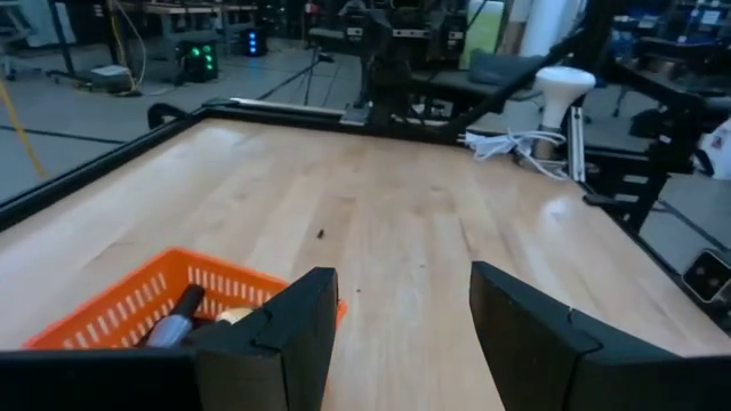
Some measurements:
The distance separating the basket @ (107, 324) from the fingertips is 0.234 m.
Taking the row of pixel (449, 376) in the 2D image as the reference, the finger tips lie above it.
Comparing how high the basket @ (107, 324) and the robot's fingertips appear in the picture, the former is lower.
